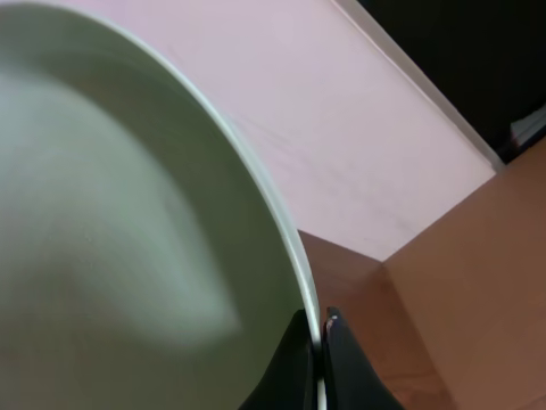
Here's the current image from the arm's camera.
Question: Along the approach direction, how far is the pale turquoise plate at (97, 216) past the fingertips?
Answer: About 40mm along the axis.

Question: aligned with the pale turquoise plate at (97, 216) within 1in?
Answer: No

